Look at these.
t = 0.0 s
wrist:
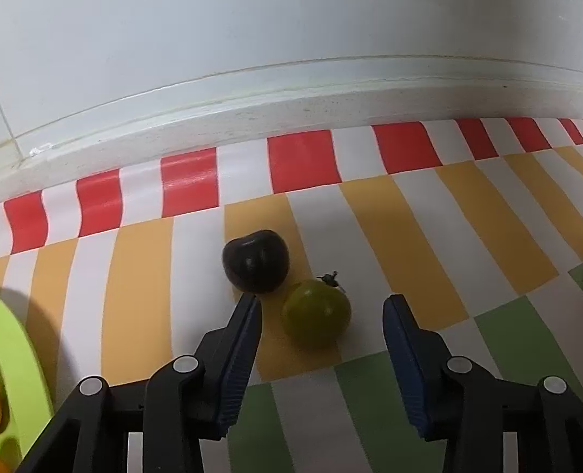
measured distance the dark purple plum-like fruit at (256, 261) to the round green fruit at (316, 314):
0.036 m.
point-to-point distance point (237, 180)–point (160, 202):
0.052 m.
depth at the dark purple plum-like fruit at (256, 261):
0.143 m.
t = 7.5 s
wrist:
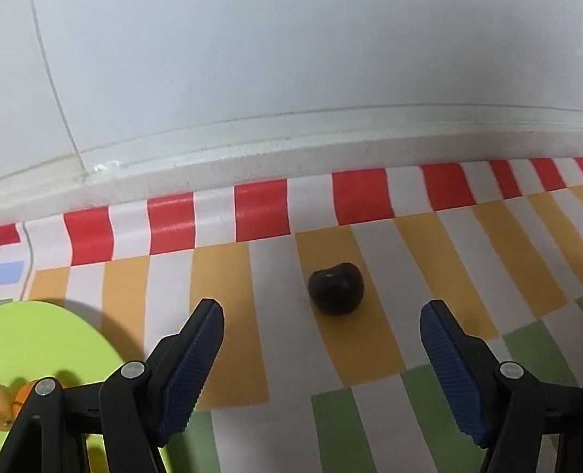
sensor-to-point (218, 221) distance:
0.230 m.
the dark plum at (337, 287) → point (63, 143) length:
0.213 m.
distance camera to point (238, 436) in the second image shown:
0.140 m.
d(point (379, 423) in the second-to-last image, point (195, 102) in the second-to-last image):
0.204 m.
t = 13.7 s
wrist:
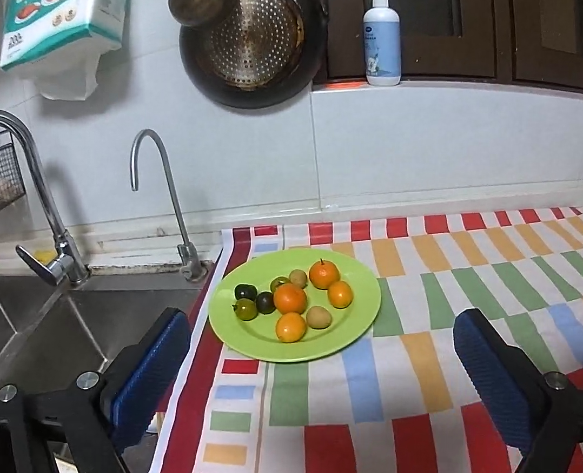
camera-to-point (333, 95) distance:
0.491 m.
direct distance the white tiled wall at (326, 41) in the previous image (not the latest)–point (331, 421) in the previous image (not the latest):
0.218 m.
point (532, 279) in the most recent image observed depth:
0.389 m.
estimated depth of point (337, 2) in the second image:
0.164 m.
